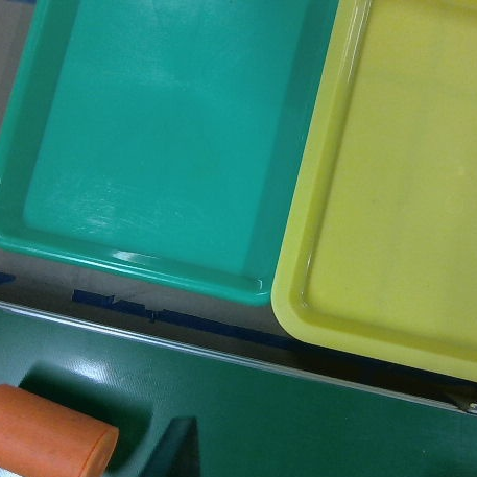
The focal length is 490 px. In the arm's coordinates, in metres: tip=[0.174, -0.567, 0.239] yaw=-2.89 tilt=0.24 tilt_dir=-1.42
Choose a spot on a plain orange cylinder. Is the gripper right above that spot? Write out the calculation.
Plain orange cylinder: at (33, 437)
Going straight down, the gripper lands at: (316, 360)
Gap right in the image ≈ -0.180 m
Gap up in the image ≈ -0.036 m
Image right, in the arm's axes = (cos(yaw), sin(yaw)) = (cos(-2.89), sin(-2.89)) = (-0.969, -0.249)
Image up, in the arm's axes = (-sin(yaw), cos(yaw)) = (0.249, -0.969)
Move = gap right * image right + gap up * image up = -0.180 * (-0.969, -0.249) + (-0.036) * (0.249, -0.969) = (0.165, 0.080) m
Goal = tip + move = (0.174, -0.567) + (0.165, 0.080) = (0.339, -0.487) m
Length of the move = sqrt(0.165^2 + 0.080^2) = 0.183 m
Lined up (within 0.02 m)? 0.183 >= 0.02, so no
